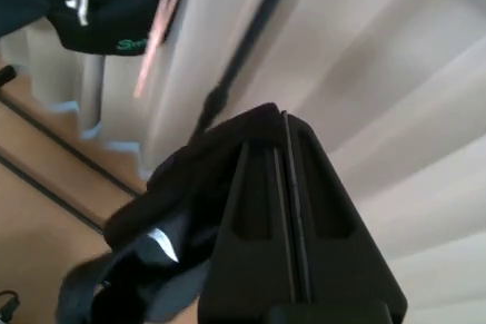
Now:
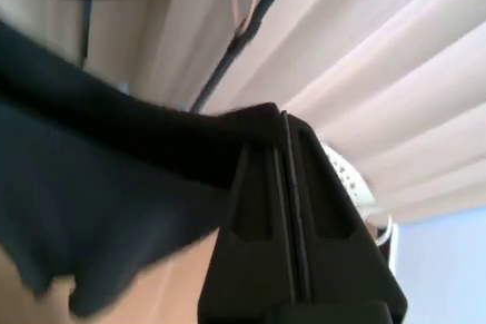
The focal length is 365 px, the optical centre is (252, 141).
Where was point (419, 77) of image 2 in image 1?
[428, 181]
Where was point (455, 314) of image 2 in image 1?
out of view
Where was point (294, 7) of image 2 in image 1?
[293, 88]
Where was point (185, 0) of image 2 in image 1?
[186, 69]
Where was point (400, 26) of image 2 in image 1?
[403, 121]
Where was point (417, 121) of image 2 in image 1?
[429, 232]
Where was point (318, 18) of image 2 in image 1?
[318, 102]
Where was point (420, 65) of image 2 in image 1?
[429, 168]
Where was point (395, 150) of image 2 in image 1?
[406, 260]
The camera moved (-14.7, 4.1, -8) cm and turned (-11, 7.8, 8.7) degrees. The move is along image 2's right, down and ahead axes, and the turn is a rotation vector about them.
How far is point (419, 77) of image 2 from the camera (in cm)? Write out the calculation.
Same point in image 1: (428, 181)
Lens distortion: small
Without the rotation = (428, 181) rotated by (11, -7.8, -8.7) degrees = (369, 88)
Disparity in x = 369 - 419 = -50 px
Pixels from centre = 369 - 252 = 117 px
Depth = (focal length × move right - pixels from centre × move ahead) / disparity = (365 × (-14.7) - 117 × (-8)) / (-50) = (-5365.5 - (-936)) / (-50) = -4429.5 / (-50) = 88.6 cm
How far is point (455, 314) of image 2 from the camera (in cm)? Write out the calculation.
Same point in image 1: out of view, so can't triangulate
Estimated depth ≈ 118.0 cm
